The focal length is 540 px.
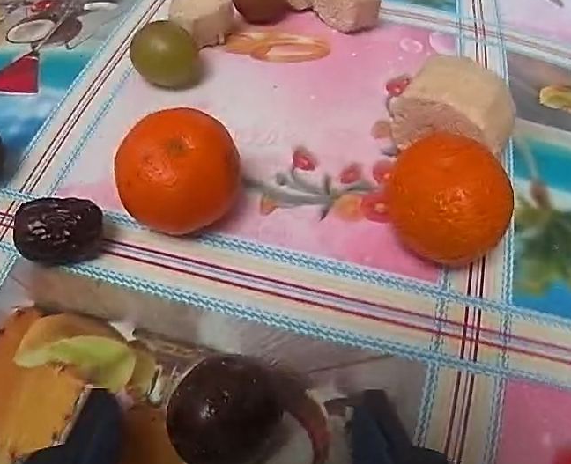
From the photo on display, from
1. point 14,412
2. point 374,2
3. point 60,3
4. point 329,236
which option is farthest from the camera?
point 60,3

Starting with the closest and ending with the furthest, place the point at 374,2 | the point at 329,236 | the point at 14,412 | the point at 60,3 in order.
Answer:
the point at 14,412
the point at 329,236
the point at 374,2
the point at 60,3

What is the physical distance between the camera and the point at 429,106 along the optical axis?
0.151 meters

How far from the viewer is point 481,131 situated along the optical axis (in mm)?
144

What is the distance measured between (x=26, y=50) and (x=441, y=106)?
0.576ft

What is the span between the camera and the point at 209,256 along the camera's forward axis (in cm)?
15.1

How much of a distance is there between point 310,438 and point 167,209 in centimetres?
6.9

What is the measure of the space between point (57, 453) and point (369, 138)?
13.7 centimetres

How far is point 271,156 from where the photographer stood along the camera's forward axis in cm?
17.4

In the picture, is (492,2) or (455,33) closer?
(455,33)

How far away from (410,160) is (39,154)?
0.124 meters

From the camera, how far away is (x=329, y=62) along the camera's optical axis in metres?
0.203

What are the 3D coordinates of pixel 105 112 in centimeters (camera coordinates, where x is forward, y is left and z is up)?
(18.6, 6.4, 4.4)

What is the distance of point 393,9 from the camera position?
229 millimetres

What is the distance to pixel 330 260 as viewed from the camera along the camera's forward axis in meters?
0.151

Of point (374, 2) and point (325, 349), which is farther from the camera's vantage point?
point (374, 2)

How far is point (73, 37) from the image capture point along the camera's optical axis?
21.5 centimetres

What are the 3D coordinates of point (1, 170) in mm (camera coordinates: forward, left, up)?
(163, 95, 22)

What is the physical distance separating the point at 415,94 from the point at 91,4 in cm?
16.5

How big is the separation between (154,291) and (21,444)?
0.179 feet

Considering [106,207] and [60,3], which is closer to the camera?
[106,207]

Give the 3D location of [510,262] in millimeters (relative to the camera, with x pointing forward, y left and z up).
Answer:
(152, -67, -8)

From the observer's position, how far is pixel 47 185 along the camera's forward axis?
0.544ft
